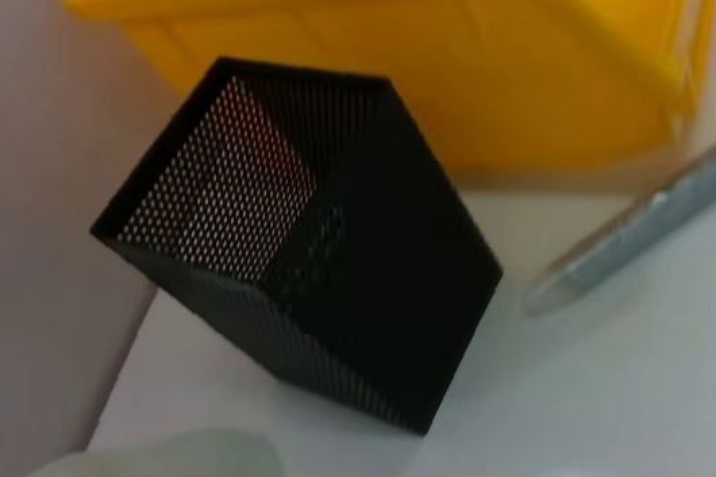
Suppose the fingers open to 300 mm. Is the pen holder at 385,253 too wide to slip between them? no
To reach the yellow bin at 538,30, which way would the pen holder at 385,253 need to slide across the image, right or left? right
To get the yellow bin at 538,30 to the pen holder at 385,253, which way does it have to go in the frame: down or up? down
